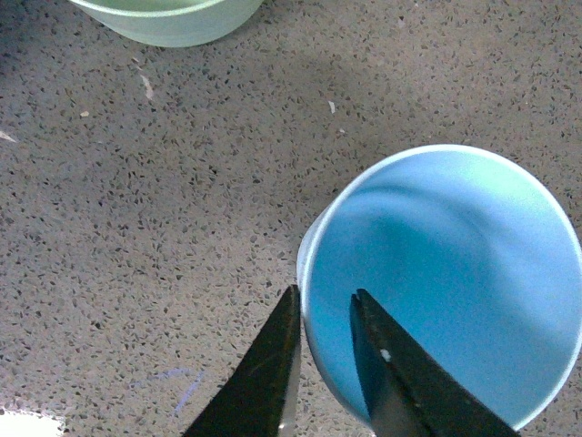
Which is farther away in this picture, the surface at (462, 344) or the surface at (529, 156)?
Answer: the surface at (529, 156)
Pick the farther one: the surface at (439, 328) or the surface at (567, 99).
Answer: the surface at (567, 99)
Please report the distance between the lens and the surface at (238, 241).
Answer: 0.168 m
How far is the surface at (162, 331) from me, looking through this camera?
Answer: 0.162 m
